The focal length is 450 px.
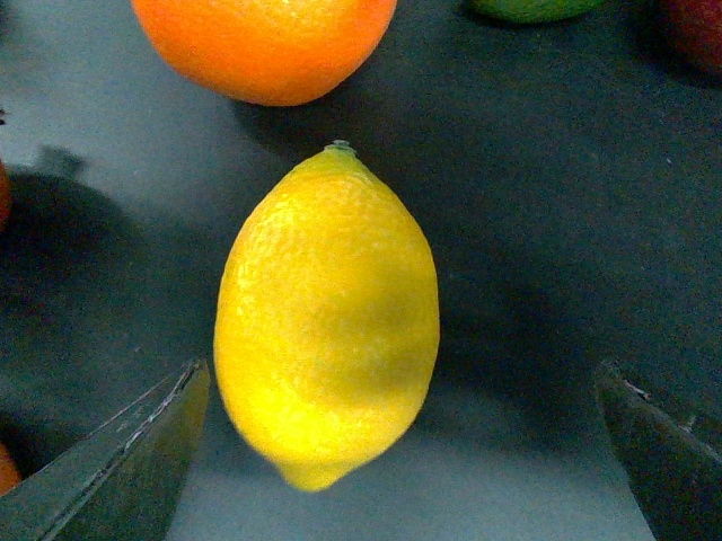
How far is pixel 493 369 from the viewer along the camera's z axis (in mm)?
161

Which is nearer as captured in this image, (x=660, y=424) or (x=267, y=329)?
(x=660, y=424)

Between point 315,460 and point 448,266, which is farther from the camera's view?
point 448,266

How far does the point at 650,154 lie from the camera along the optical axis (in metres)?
0.184

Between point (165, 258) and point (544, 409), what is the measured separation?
15.3cm

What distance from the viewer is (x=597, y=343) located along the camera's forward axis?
16.3 cm

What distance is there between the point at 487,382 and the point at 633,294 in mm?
66

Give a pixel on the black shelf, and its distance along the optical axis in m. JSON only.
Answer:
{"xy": [542, 225], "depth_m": 0.177}

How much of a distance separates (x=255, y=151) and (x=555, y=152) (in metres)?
0.126

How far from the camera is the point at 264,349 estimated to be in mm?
103

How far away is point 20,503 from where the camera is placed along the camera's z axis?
0.061 m

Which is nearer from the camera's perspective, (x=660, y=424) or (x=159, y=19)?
(x=660, y=424)

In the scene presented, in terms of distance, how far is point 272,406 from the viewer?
4.04 inches

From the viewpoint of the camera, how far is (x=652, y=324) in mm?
164

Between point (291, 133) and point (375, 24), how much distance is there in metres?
0.062

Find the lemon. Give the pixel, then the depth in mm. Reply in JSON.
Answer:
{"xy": [328, 317], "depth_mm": 104}

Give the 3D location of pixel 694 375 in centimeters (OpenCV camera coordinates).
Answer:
(11.8, 3.6, 15.8)

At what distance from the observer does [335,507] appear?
0.495 ft

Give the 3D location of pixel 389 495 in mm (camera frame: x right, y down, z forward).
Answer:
(10, 74, 150)
